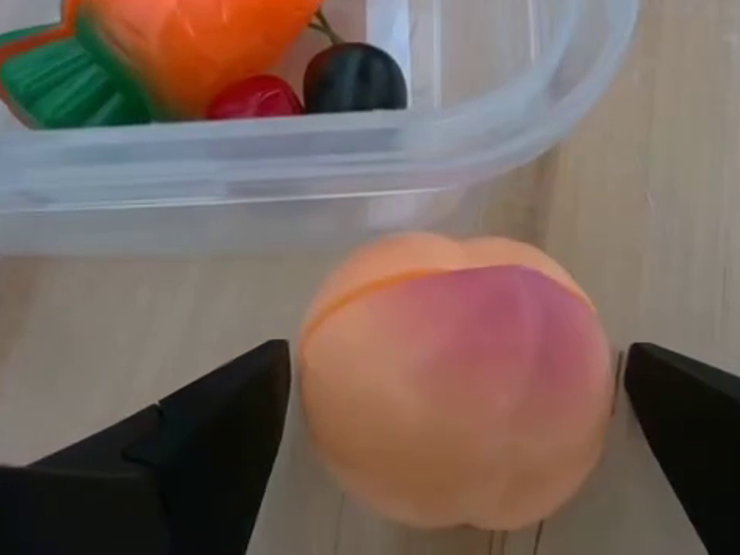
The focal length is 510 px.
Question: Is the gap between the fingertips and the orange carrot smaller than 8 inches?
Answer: yes

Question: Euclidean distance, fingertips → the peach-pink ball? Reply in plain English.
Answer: The gap between the jaw tips and the peach-pink ball is about 1.3 inches.

